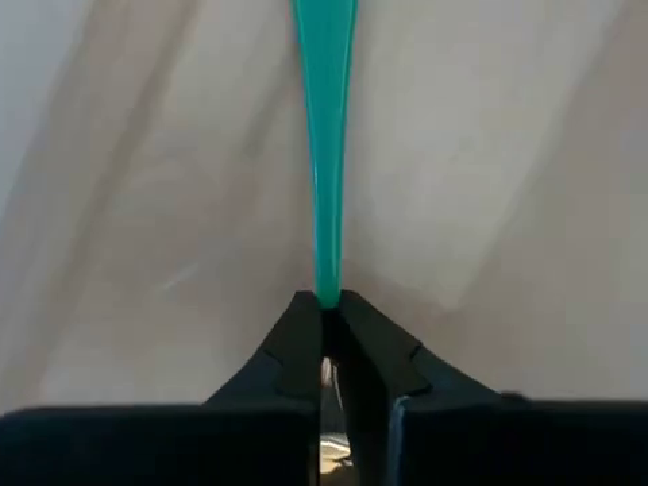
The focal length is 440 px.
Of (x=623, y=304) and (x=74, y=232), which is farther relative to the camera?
(x=623, y=304)

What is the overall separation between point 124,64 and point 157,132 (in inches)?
0.74

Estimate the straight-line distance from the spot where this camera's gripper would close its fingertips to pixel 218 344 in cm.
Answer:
3.2

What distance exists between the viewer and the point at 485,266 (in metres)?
0.124

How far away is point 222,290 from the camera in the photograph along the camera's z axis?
0.116 meters

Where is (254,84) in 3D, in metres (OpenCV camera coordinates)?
(-0.018, -0.041, 0.111)

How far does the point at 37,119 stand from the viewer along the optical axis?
0.344 feet

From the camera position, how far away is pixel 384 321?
8.7cm

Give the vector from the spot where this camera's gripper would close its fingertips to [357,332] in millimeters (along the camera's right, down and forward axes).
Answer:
(6, -2, -29)

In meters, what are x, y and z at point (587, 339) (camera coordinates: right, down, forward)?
(0.074, 0.027, 0.130)

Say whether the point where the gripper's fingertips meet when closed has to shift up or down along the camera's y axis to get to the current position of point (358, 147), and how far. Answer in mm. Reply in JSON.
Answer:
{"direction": "up", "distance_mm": 43}

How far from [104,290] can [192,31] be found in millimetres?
71

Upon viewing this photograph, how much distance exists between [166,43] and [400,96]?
61 mm

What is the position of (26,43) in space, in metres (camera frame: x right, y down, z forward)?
(-0.075, -0.050, 0.103)

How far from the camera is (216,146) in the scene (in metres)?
0.111

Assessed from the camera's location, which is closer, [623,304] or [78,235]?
[78,235]

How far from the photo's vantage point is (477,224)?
12.2 centimetres

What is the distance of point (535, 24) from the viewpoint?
11.8 centimetres

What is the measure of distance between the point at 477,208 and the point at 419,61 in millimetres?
42

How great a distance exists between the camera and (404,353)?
0.240ft

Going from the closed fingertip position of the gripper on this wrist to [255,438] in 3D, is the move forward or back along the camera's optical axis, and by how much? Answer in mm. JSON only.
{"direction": "back", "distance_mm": 76}

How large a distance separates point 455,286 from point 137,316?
0.286 ft

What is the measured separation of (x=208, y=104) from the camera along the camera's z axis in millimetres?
110

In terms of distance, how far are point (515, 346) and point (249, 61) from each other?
0.106 meters
